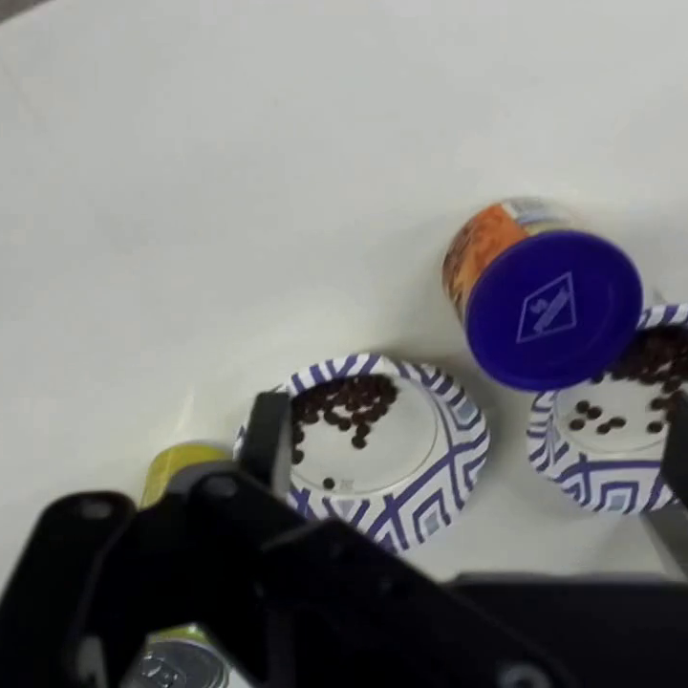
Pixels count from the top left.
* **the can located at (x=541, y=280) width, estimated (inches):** 3.2
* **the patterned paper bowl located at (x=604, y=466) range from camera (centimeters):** 45.8
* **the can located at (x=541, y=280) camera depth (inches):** 13.0
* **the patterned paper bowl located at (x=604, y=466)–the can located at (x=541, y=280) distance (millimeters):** 185
